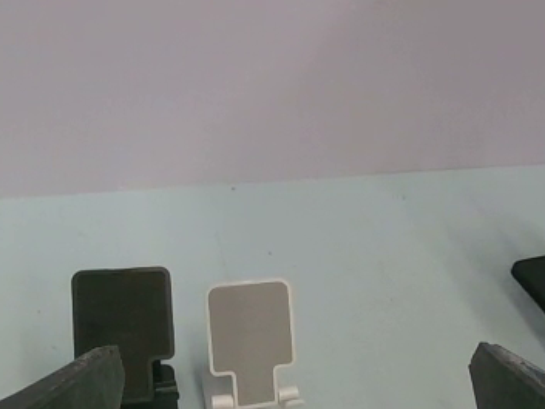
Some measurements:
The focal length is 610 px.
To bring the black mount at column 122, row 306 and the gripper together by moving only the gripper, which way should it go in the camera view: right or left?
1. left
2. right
1
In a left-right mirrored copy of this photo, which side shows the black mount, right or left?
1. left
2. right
2
